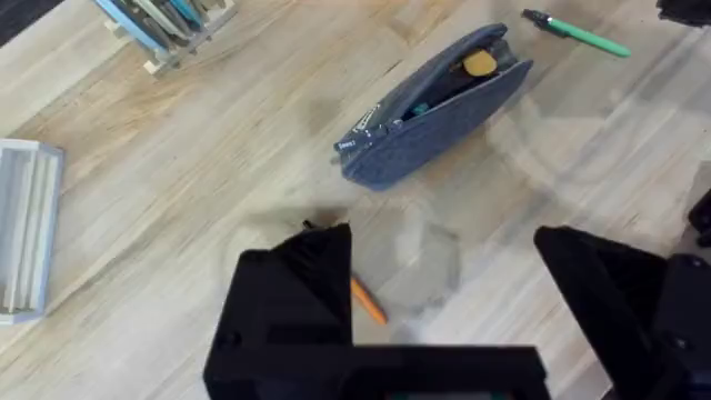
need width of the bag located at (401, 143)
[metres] 0.089 m or so.
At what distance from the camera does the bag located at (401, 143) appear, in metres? It's 0.400 m away.
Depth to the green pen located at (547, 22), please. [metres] Roughly 0.506 m.
